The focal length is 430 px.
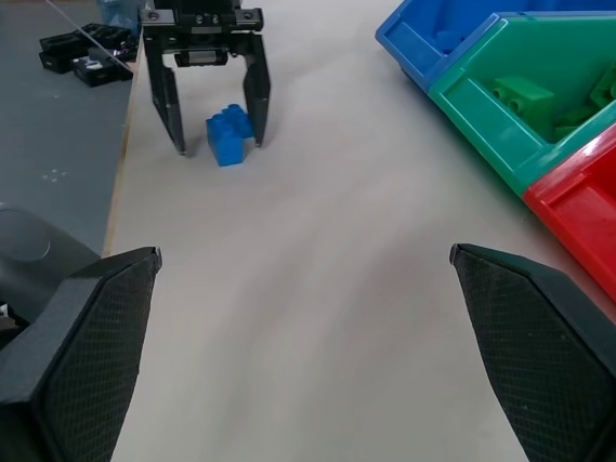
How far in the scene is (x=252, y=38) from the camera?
0.28m

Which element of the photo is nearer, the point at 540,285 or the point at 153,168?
the point at 540,285

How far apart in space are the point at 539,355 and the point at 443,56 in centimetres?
28.8

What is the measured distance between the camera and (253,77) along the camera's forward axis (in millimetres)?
282

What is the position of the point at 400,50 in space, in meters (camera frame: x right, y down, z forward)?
(0.076, -0.150, 0.355)

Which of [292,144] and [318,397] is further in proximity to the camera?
[292,144]

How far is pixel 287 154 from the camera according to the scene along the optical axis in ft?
0.96

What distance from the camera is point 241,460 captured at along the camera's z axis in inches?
5.87

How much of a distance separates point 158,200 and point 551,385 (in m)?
0.23

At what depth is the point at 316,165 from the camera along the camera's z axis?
286 millimetres

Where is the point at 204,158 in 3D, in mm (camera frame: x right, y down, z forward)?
(-70, -49, 285)

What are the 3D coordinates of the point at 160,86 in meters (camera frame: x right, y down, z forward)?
(-0.092, -0.091, 0.261)

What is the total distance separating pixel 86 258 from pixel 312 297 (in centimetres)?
32.6

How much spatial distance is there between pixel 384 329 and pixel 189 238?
112 mm

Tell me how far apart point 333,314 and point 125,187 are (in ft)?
0.50

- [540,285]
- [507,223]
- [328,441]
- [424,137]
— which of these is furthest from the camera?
[424,137]

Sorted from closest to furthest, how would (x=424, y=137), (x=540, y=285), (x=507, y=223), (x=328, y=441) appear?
(x=540, y=285)
(x=328, y=441)
(x=507, y=223)
(x=424, y=137)

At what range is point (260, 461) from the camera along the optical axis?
149 mm

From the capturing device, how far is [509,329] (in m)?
0.08

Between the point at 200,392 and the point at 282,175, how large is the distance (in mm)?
149

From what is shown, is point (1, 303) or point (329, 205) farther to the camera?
point (1, 303)

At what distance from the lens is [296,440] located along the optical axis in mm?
156

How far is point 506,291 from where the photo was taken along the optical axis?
0.274 feet
